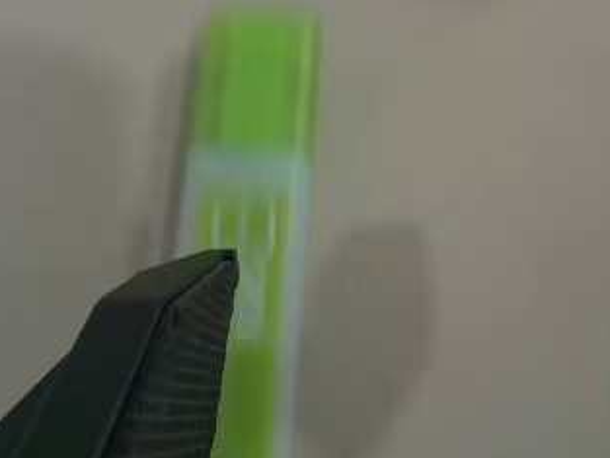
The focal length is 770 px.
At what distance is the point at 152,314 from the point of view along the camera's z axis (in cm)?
7.7

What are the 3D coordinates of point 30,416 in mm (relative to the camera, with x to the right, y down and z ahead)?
(-23, 16, 67)

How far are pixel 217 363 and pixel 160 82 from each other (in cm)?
9.8

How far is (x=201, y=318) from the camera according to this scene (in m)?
0.090

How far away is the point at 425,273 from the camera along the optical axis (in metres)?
0.169

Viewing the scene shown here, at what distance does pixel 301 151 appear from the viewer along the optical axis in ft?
0.508

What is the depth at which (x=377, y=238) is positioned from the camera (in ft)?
0.561

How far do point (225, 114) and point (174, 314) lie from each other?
0.083m

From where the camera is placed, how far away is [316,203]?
173 mm

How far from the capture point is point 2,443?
66 millimetres

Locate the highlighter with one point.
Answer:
[252, 283]

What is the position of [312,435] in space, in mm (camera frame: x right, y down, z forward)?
(2, 42, 158)

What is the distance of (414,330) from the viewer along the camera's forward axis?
165mm

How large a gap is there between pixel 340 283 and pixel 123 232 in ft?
0.154
